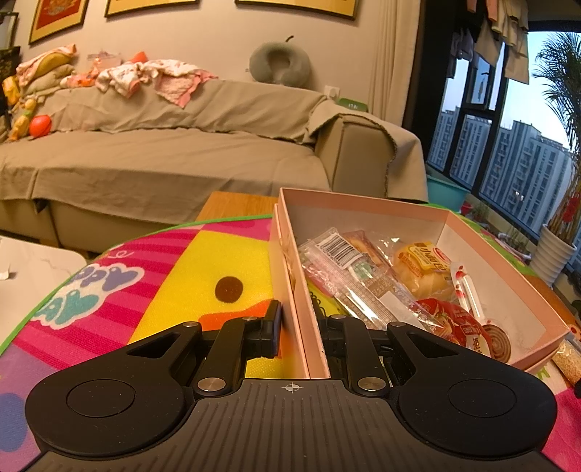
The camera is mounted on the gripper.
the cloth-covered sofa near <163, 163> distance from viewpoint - 0.759 meters
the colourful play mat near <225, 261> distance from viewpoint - 0.237 meters
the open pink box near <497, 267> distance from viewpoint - 0.186 meters
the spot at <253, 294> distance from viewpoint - 0.207 meters
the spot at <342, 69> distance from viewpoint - 1.312 meters
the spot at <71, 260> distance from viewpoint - 0.355 meters
